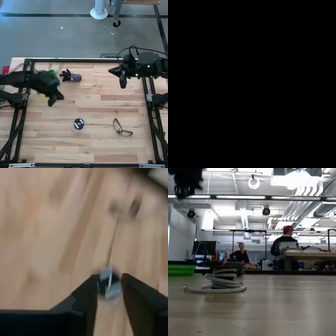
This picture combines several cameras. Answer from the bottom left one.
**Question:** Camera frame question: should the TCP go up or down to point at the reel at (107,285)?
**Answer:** down

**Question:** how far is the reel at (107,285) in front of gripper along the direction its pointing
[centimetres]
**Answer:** 22.1

